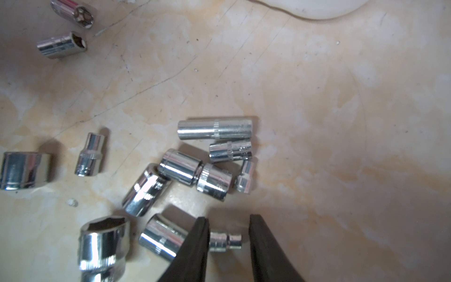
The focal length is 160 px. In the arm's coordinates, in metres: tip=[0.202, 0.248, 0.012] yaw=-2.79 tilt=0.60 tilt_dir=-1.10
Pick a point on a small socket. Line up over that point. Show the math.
Small socket: pixel (226, 240)
Where the gripper would land: (228, 224)
Offset right in the image ≈ -0.001 m
Offset up in the image ≈ -0.007 m
Image right, in the arm's axes = (cos(yaw), sin(yaw)) = (cos(-2.79), sin(-2.79)) = (-0.939, -0.344)
Image up, in the arm's axes = (-sin(yaw), cos(yaw)) = (0.344, -0.939)
Move = offset right · image right + offset up · image up = -0.001 · (-0.939, -0.344) + (-0.007) · (0.344, -0.939) = (-0.001, 0.007) m
Goal = tip + move = (0.202, 0.248) + (-0.001, 0.007) = (0.201, 0.255) m
Length of the move = √((-0.001)² + 0.007²) = 0.007 m
Already lined up (within 0.02 m)? 0.007 < 0.02, so yes
